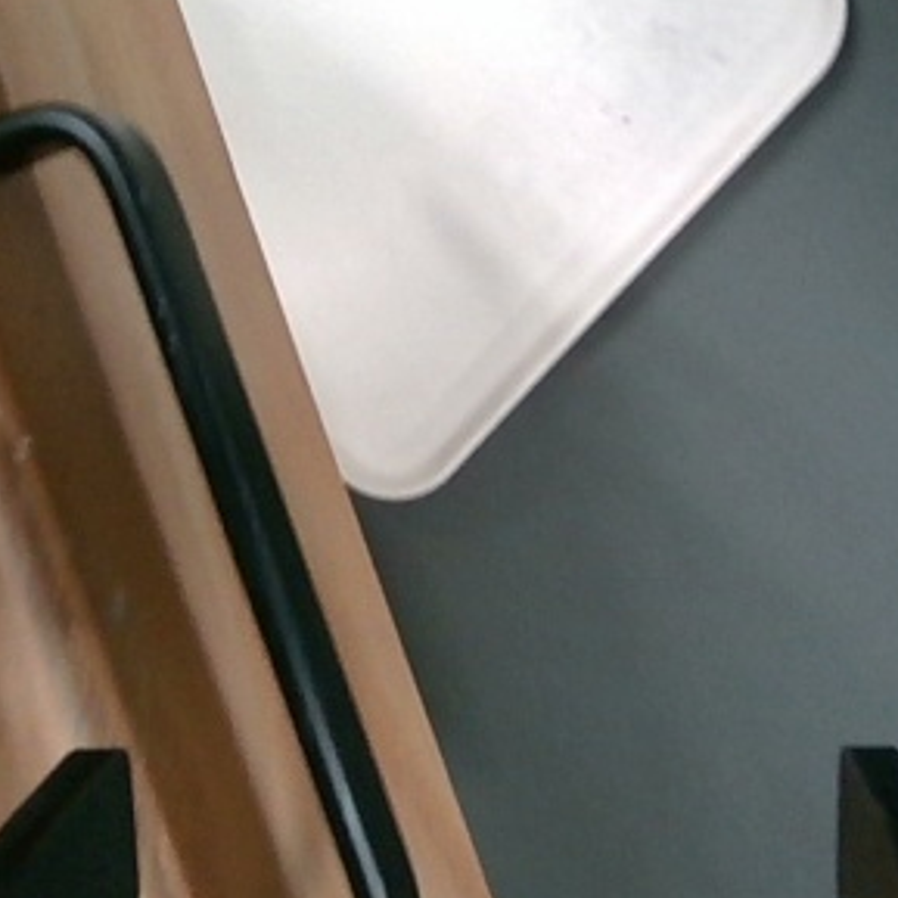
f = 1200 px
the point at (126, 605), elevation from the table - 27.5 centimetres
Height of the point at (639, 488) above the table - 0.0 centimetres
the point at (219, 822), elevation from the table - 27.3 centimetres
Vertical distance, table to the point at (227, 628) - 24.8 centimetres
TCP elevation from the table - 30.4 centimetres
